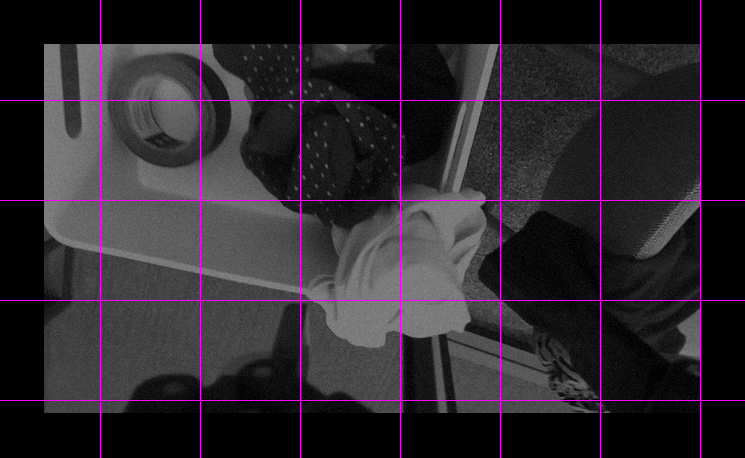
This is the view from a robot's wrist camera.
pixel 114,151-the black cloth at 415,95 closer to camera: the black cloth at 415,95
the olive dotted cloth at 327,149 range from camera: 486 mm
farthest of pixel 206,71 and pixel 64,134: pixel 206,71
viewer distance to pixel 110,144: 544 mm
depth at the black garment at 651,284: 462 mm
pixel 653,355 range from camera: 129 mm
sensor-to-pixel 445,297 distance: 445 mm
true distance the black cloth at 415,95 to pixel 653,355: 383 mm
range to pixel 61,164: 466 mm
